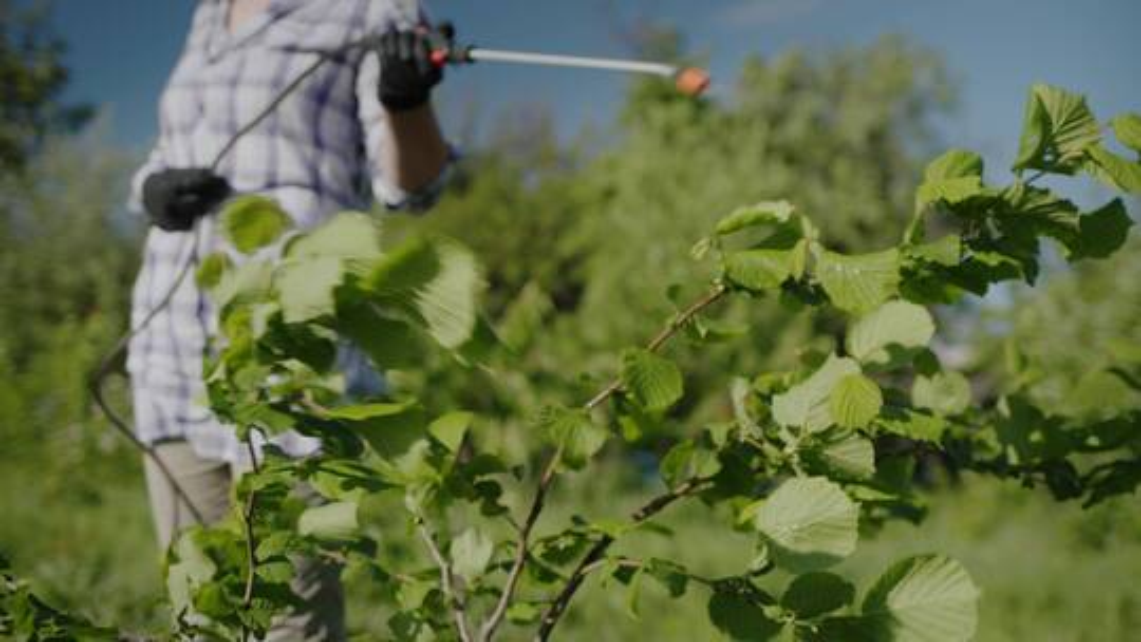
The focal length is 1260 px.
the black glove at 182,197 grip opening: 0.1 m
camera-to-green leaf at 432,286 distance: 1.0 m
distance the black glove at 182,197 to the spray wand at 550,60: 0.7 m
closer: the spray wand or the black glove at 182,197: The spray wand
